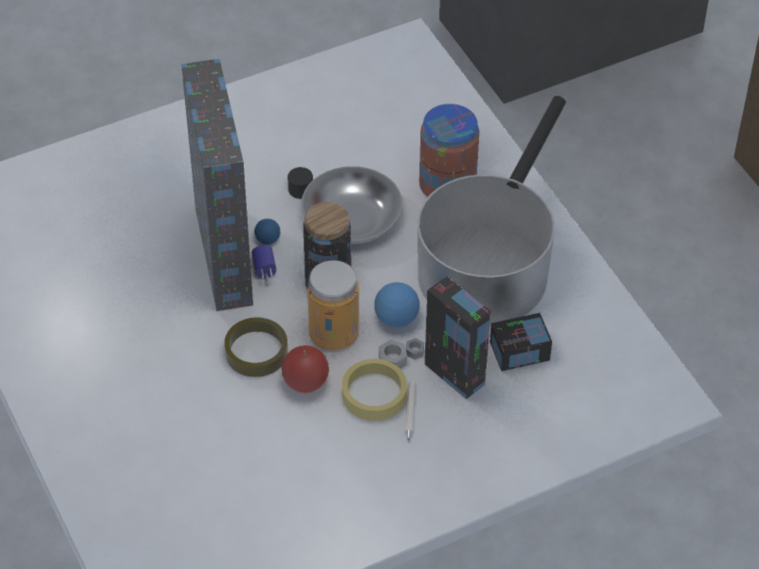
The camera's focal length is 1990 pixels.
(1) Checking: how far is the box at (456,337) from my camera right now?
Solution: 275 centimetres
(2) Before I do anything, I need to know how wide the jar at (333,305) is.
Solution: 7 centimetres
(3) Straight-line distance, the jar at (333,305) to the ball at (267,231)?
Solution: 24 centimetres
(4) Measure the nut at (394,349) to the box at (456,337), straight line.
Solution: 15 centimetres
